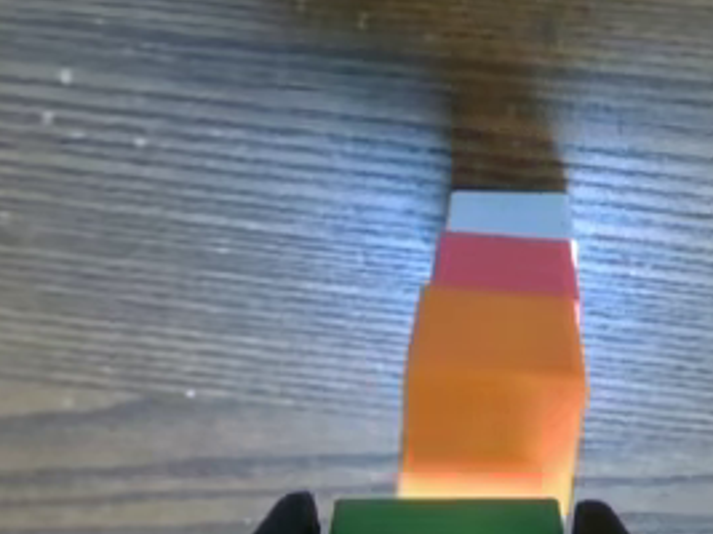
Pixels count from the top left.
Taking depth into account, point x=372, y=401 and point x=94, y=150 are 9 centimetres apart.
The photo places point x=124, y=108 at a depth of 19 centimetres.
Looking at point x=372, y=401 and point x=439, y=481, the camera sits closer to point x=439, y=481.
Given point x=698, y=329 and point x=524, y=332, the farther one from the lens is point x=698, y=329.
